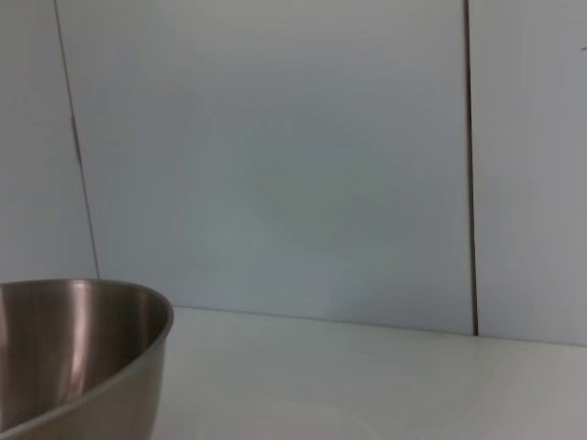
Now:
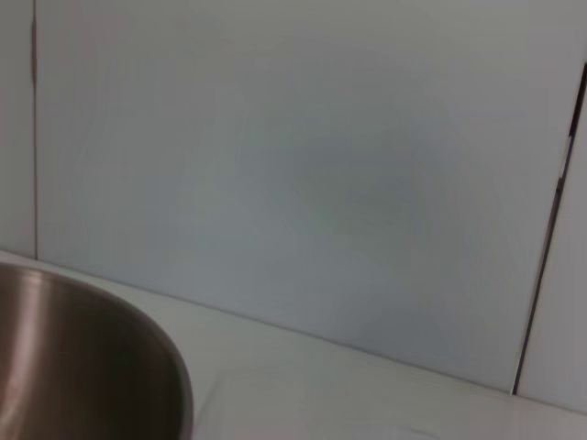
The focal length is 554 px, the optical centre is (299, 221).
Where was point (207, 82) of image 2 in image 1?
[202, 137]
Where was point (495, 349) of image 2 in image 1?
[452, 301]
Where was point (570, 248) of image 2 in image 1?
[486, 210]
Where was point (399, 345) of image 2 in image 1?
[381, 313]
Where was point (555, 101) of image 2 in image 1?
[447, 101]
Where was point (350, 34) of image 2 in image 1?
[295, 81]
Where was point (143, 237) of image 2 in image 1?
[177, 265]
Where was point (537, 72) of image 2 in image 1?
[430, 83]
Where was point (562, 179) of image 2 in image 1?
[467, 158]
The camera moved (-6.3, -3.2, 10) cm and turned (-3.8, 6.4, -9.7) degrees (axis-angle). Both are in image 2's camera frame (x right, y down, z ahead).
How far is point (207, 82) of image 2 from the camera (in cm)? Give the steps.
In image 1: (202, 137)
Lens distortion: small
Corrected for the turn = (202, 137) rotated by (3.8, -6.4, 9.7) degrees = (155, 75)
Parallax in x = 155 − 207 = -52 px
Pixels from centre = 155 − 299 = -144 px
Depth = (focal length × move right − pixels from centre × move ahead) ÷ parallax = (554 × (-6.3) − (-144) × 10) ÷ (-52) = (-3490.2 − (-1440)) ÷ (-52) = -2050.2 ÷ (-52) = 39.4 cm
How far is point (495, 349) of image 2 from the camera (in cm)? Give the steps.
In image 1: (452, 301)
Lens distortion: small
Corrected for the turn = (452, 301) rotated by (3.8, -6.4, 9.7) degrees = (374, 281)
Parallax in x = 374 − 495 = -121 px
Pixels from centre = 374 − 299 = 75 px
Depth = (focal length × move right − pixels from centre × move ahead) ÷ parallax = (554 × (-6.3) − 75 × 10) ÷ (-121) = (-3490.2 − 750) ÷ (-121) = -4240.2 ÷ (-121) = 35.0 cm
